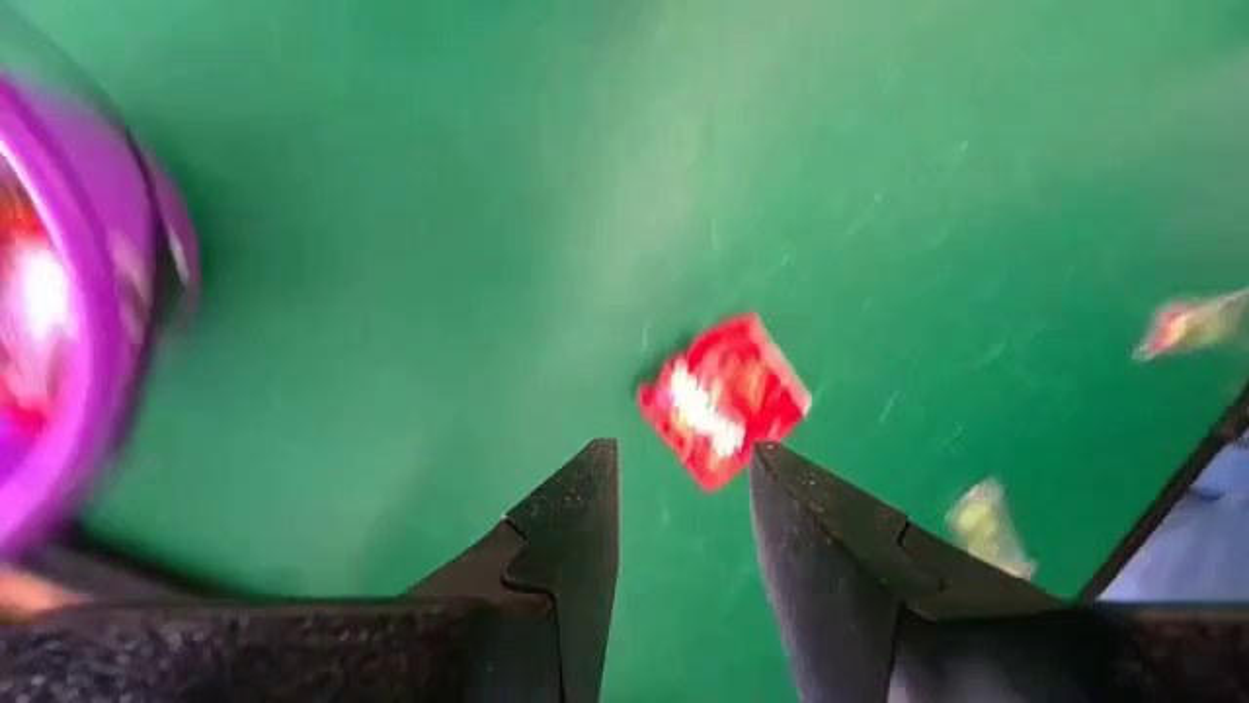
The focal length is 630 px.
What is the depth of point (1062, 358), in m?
0.38
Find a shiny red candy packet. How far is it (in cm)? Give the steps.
Pixel: (726, 401)
Edges: (667, 444), (781, 355)
Apparent size = √((781 - 667)² + (444 - 355)²) = 145 px
True size ≈ 7.7 cm
Depth = focal length · true size / apparent size = 630 · 7.7 / 145 = 33.5 cm
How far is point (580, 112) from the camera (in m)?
0.29
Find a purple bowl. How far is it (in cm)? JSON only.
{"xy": [106, 202], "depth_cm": 15.8}
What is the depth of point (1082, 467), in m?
0.41
